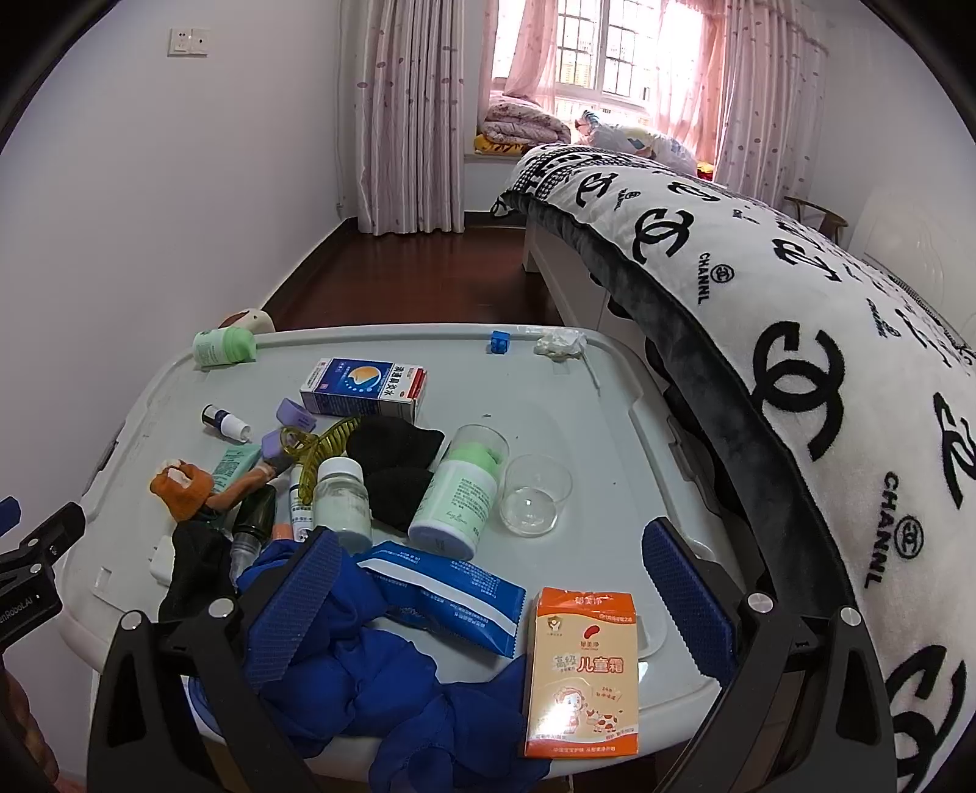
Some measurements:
Query: Measuring in pixels up from the bottom edge of the photo, is the blue wipes packet @ (445, 595) at a lesser height than the crumpled white tissue?
Result: Yes.
Query: If pixels are streamed from the bottom row upward, does the green-capped lotion bottle @ (458, 491) arrive before the crumpled white tissue?
Result: Yes.
Query: Suppose a depth sensor's output is colored so far things are bright and near things are dark. Which of the blue wipes packet @ (445, 595) or the crumpled white tissue shows up darker?
Result: The blue wipes packet.
Query: Suppose one were moved onto the camera's line of sight to the other, both keeping their distances. Which of the crumpled white tissue or the green-capped lotion bottle @ (458, 491) would be blocked?
Result: The crumpled white tissue.
